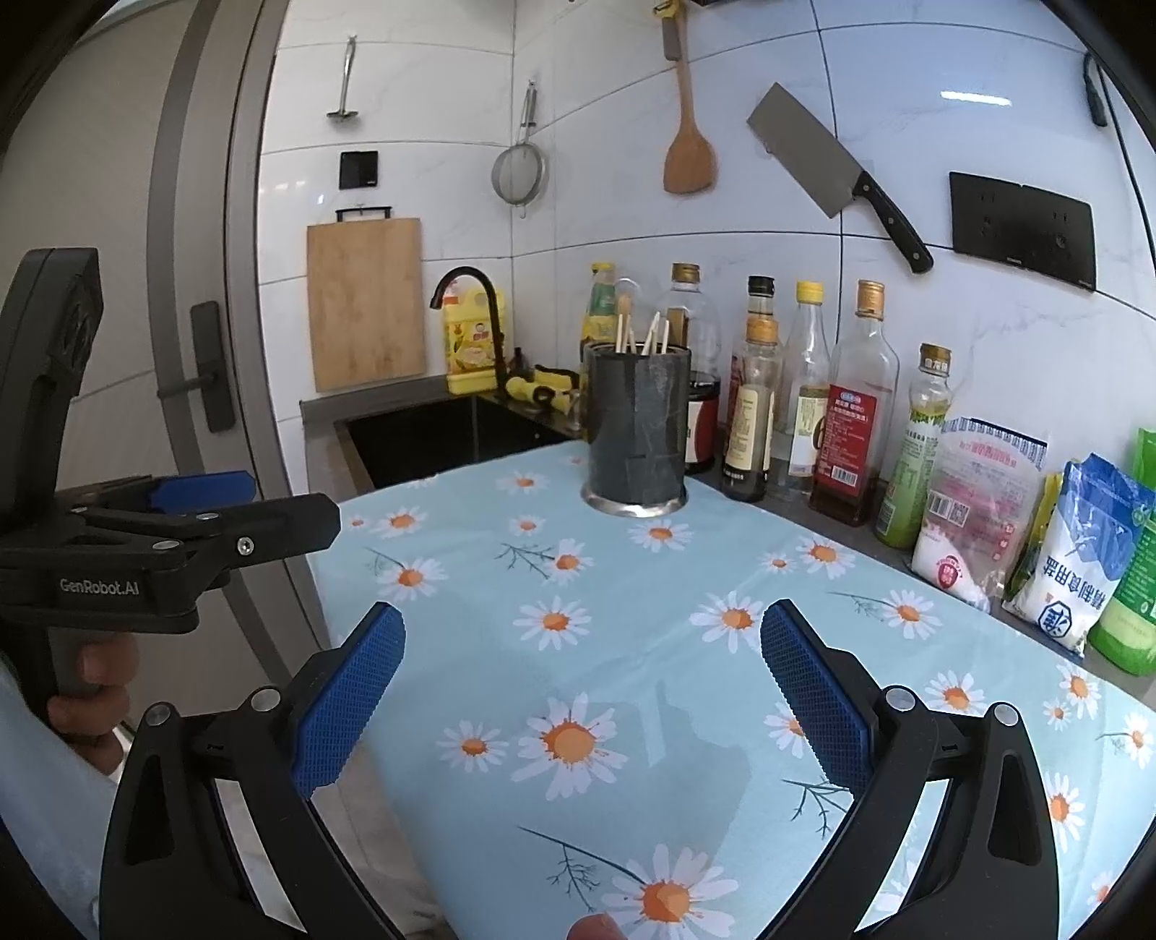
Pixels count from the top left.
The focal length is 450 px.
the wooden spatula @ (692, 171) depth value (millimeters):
504
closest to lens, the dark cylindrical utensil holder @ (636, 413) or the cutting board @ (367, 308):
dark cylindrical utensil holder
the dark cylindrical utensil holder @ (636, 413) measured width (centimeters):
9.9
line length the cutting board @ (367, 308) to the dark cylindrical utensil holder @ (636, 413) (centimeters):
70.8
